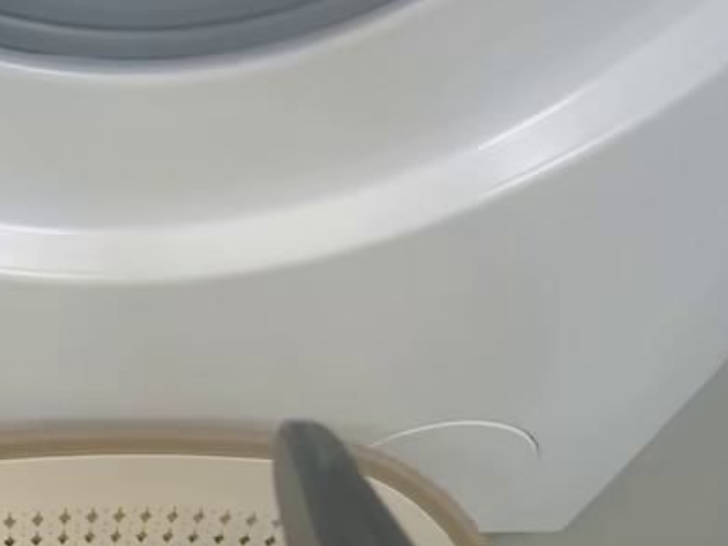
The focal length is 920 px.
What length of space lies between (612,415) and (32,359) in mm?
270

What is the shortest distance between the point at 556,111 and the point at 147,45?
5.26 inches

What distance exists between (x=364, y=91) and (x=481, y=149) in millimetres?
46

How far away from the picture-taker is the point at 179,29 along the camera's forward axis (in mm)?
268

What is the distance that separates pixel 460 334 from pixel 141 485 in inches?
5.64

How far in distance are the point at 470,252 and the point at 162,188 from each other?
0.368 feet

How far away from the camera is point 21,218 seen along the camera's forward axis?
298 millimetres

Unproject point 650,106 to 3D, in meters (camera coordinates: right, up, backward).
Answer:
(0.085, 0.052, -0.320)

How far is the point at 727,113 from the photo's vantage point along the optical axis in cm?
33.0

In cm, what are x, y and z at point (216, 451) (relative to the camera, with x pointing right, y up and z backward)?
(-6.0, -7.4, -38.2)

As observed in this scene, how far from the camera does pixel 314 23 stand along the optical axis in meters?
0.282

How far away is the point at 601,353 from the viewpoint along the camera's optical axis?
42.2 centimetres

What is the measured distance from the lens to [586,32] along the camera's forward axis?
0.311 m

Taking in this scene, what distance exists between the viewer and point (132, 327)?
333 mm

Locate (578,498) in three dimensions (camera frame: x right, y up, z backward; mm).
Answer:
(107, -118, -525)

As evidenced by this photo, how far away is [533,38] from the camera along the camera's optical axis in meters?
0.308

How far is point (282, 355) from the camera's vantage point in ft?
1.205

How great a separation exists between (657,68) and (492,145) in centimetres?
5.2
